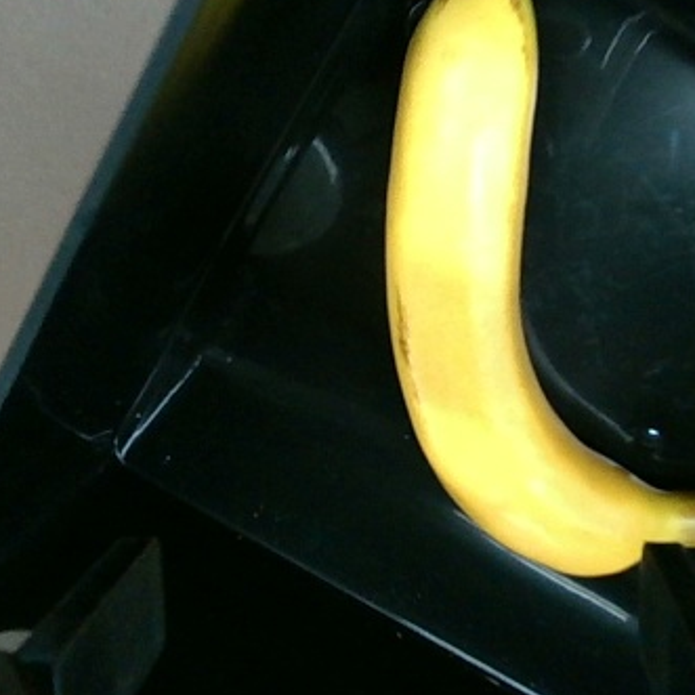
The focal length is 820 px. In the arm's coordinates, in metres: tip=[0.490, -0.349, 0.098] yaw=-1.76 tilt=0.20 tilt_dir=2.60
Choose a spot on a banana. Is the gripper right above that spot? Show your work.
Banana: pixel (477, 292)
Where the gripper would land: (431, 437)
Error right in the image ≈ 0.014 m
Error up in the image ≈ 0.043 m
Image right, in the arm's axes = (cos(yaw), sin(yaw)) = (cos(-1.76), sin(-1.76)) = (-0.188, -0.982)
Image up, in the arm's axes = (-sin(yaw), cos(yaw)) = (0.982, -0.188)
Move = error right × image right + error up × image up = 0.014 × (-0.188, -0.982) + 0.043 × (0.982, -0.188) = (0.040, -0.022) m
Target = tip + move = (0.490, -0.349) + (0.040, -0.022) = (0.530, -0.371) m
Length of the move = √(0.040² + (-0.022)²) = 0.046 m
Lined up (within 0.02 m)? 0.046 ≥ 0.02, so no
